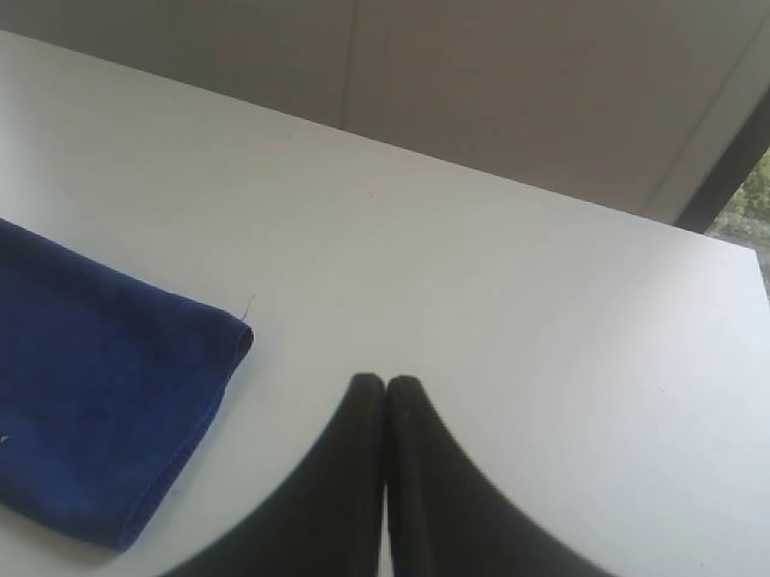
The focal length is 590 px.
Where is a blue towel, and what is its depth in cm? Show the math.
Position in the image: (118, 366)
Edges: (29, 516), (127, 277)
Size in pixels = √((127 - 29)² + (516 - 277)²) = 258 px
Actual size ≈ 17.9 cm
Depth = focal length · actual size / size in pixels = 590 · 17.9 / 258 = 40.9 cm
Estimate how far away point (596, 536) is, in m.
0.397
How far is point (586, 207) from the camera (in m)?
0.654
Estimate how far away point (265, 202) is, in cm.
58.5
